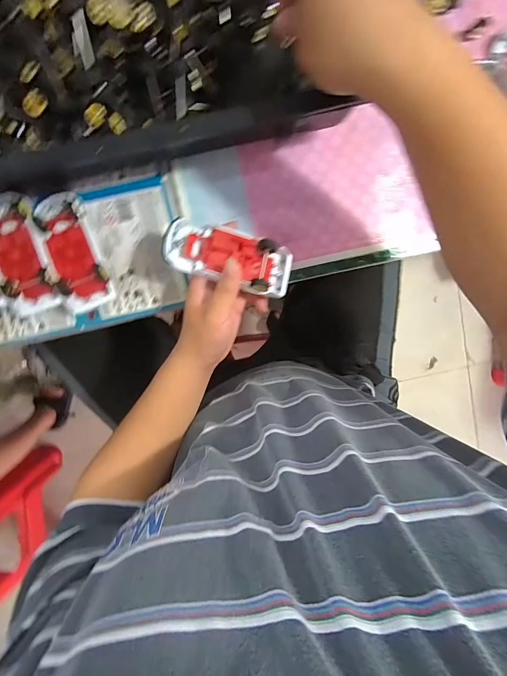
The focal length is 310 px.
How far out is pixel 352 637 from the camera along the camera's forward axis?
5.91 inches

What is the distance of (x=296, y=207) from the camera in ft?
1.240

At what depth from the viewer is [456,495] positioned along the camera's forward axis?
0.635ft

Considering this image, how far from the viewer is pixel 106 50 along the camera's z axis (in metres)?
0.265

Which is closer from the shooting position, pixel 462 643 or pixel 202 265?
pixel 462 643

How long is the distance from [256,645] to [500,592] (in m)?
0.121

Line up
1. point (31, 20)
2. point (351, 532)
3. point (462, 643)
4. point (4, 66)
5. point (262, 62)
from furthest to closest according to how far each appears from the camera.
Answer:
1. point (262, 62)
2. point (4, 66)
3. point (31, 20)
4. point (351, 532)
5. point (462, 643)

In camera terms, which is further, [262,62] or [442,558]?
[262,62]

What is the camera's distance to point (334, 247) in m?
0.386

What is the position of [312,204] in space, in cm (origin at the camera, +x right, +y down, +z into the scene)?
(7.1, -16.0, 37.7)

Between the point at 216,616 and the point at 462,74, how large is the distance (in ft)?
1.183

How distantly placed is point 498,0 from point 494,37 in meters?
0.052

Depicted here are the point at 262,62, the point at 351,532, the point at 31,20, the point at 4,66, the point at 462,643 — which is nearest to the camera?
the point at 462,643

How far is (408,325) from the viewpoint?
1215mm

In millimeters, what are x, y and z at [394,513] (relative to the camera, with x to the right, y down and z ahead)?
(85, 106, 188)

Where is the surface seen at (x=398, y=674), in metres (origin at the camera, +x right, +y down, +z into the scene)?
(0.064, 0.148, 0.138)

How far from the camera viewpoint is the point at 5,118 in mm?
292

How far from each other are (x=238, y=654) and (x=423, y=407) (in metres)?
1.202

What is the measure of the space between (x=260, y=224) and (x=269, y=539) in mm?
321

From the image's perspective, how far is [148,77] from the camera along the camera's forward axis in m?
0.288

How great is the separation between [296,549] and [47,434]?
1.182m

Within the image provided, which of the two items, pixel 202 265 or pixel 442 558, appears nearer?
pixel 442 558

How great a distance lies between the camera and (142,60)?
10.94 inches
